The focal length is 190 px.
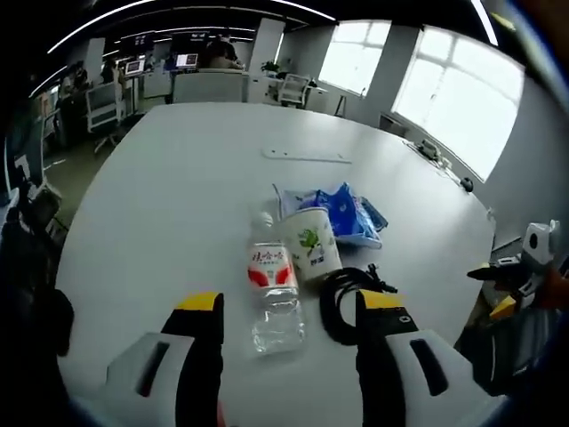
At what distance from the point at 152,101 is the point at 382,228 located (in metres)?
4.964

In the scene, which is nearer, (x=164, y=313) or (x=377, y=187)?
(x=164, y=313)

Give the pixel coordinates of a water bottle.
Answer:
(275, 288)

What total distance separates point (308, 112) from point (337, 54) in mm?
3695

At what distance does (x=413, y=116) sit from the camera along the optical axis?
2.014m

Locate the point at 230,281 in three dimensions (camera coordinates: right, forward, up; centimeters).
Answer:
(-7.3, 21.2, -8.6)

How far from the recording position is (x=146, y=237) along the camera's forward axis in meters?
0.214

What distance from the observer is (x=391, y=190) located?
503 mm

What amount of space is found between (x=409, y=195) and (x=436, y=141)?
2.121 m

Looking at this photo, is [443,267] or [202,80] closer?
[443,267]

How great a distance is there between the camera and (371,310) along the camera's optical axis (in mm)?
71

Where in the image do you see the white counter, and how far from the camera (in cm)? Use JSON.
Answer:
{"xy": [177, 196], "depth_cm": 28.7}

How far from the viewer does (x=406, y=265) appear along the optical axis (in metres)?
0.299

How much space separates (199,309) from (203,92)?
1.051 meters

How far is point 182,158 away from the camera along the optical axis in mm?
370

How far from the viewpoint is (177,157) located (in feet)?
1.215

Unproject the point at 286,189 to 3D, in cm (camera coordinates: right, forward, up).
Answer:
(-0.6, 37.5, 4.6)

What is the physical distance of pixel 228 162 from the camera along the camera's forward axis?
1.299ft

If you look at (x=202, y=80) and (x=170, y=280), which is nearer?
(x=170, y=280)
